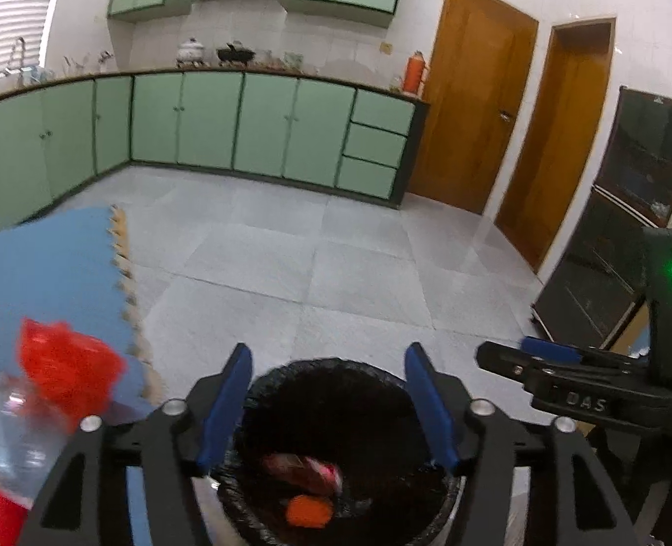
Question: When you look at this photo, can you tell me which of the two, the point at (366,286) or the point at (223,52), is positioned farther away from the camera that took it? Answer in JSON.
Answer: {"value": "point at (223,52)"}

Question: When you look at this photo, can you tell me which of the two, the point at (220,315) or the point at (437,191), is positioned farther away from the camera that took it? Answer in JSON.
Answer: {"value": "point at (437,191)"}

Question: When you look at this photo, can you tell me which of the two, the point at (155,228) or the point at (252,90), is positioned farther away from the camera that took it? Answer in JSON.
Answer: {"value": "point at (252,90)"}

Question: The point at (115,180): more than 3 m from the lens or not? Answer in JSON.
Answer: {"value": false}

